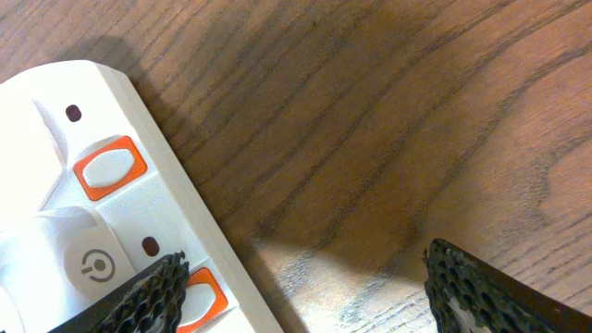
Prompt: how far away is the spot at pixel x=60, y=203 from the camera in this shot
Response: 0.103 m.

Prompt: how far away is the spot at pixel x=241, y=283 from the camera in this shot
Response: 0.108 m.

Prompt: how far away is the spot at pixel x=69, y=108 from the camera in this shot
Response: 0.105 m.

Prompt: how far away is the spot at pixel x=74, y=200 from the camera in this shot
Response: 0.102 m.

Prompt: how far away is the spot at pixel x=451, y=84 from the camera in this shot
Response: 0.103 m.

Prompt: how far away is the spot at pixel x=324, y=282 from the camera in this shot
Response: 0.113 m.

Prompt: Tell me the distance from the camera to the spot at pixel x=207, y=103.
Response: 0.121 m.

